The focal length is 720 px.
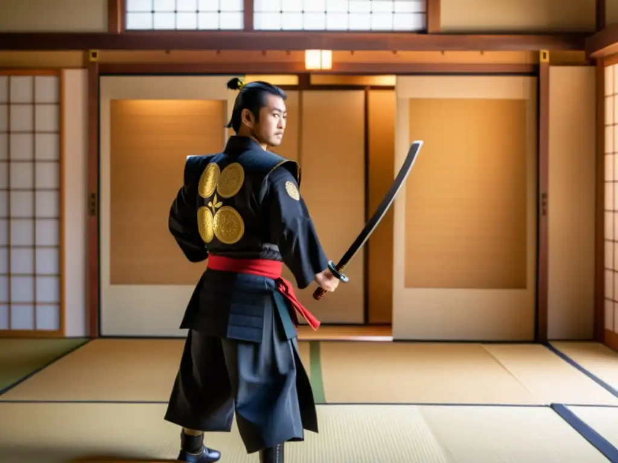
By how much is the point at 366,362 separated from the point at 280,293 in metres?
2.14

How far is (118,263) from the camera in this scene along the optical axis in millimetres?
5227

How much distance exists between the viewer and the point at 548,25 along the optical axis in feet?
16.7

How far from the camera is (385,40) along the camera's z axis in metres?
4.93

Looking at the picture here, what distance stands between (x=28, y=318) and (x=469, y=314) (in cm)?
321

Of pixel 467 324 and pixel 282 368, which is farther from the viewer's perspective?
pixel 467 324

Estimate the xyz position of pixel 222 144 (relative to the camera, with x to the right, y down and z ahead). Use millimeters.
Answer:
(-625, -625, 5188)

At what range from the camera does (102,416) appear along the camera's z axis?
3.32 meters

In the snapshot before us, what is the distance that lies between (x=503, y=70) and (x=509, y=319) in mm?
1791

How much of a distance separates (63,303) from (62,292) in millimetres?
79

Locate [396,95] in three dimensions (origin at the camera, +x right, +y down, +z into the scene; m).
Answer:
(0.62, -0.97, 5.12)

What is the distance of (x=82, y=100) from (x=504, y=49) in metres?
2.99

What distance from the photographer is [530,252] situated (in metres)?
5.15

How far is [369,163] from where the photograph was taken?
577 cm

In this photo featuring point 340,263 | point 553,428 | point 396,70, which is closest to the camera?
point 340,263

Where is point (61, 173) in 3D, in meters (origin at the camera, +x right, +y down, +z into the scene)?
(-1.78, -0.41, 5.17)

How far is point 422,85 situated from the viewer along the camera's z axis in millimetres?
5117

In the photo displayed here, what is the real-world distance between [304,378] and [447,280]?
280 centimetres

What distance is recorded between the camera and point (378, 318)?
19.2ft

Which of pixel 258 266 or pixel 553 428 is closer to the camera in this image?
pixel 258 266

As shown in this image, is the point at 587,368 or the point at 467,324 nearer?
the point at 587,368

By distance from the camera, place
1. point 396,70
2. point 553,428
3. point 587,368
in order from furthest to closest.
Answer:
point 396,70
point 587,368
point 553,428

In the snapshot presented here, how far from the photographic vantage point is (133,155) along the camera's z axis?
5.21 m
